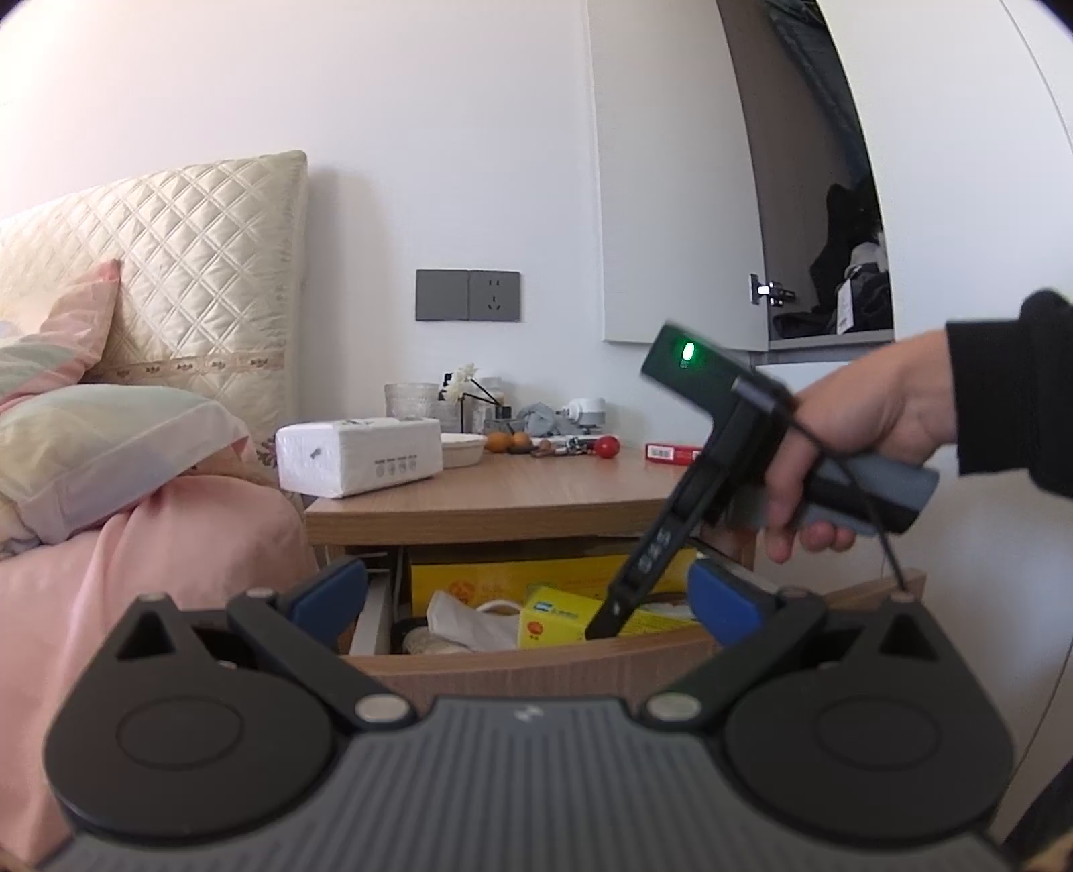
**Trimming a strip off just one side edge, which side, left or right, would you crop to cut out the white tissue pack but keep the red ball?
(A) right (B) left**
B

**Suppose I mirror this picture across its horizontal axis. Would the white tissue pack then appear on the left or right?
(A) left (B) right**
A

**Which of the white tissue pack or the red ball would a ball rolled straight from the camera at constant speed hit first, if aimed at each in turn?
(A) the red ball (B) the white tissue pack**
B

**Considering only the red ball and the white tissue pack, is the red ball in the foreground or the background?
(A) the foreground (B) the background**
B

